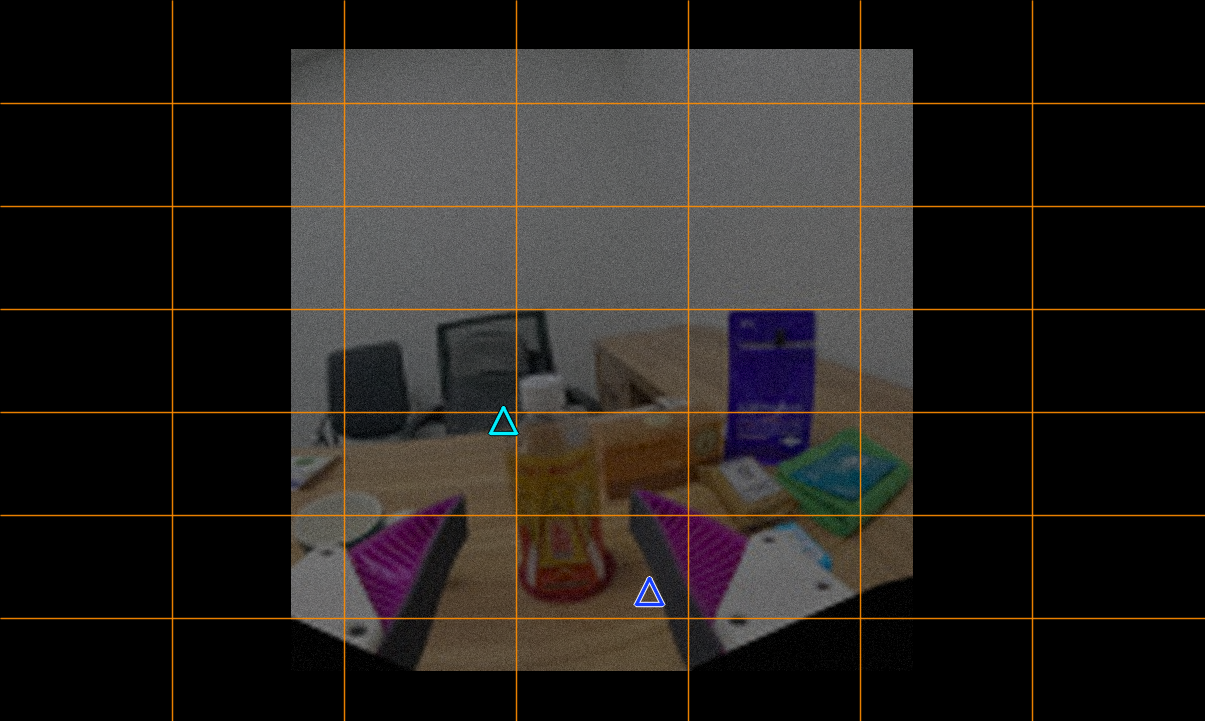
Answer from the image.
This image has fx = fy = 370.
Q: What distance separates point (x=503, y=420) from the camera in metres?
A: Its depth is about 1.168 m.
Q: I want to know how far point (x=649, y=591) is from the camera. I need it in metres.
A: 0.275 m, roughly.
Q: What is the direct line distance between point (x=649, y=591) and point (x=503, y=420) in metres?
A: roughly 0.963 m
